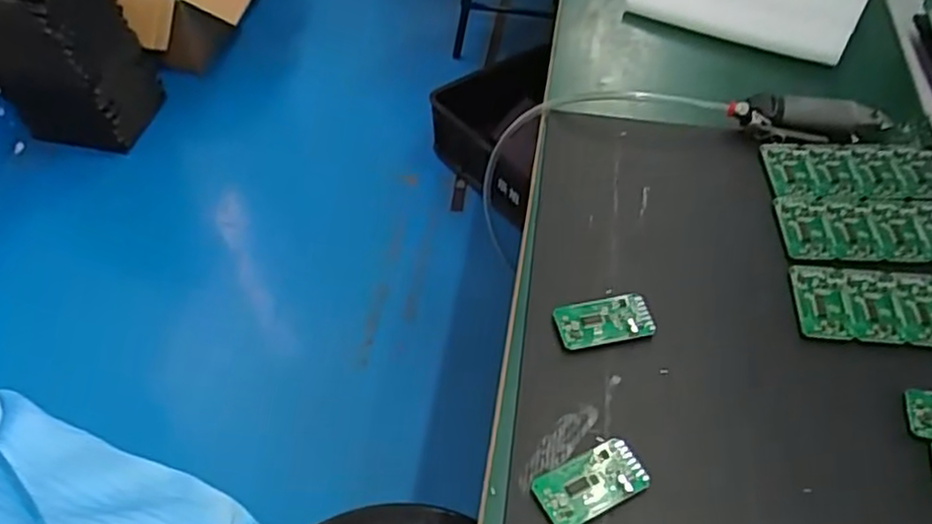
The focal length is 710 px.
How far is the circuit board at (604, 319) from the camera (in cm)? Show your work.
Endpoints: (556, 332), (651, 313)
Physical size ≈ 7.5 cm
Size in pixels = √((651 - 556)² + (332 - 313)²) = 97 px
Depth = focal length · physical size / size in pixels = 710 · 7.5 / 97 = 54.9 cm
